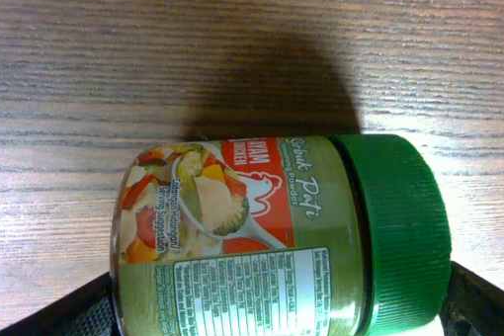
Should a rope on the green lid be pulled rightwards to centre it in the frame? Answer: no
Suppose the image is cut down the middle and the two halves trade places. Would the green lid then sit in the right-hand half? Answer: no
